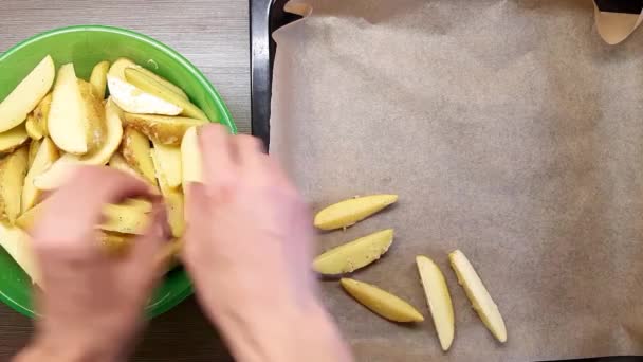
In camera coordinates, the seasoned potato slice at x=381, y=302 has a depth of 87.9 centimetres.
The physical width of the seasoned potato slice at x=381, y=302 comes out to 2.0 centimetres.
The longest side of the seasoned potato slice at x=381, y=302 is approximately 7.8 centimetres.
